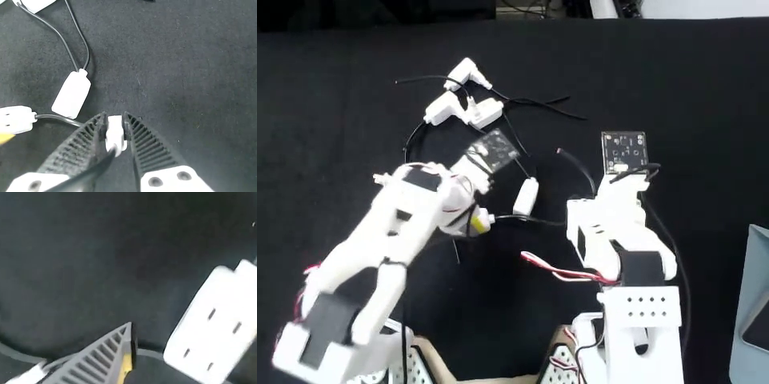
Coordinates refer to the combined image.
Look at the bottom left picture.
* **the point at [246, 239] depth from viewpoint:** 0.134 meters
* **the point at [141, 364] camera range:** 0.159 meters
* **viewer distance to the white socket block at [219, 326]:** 0.125 meters
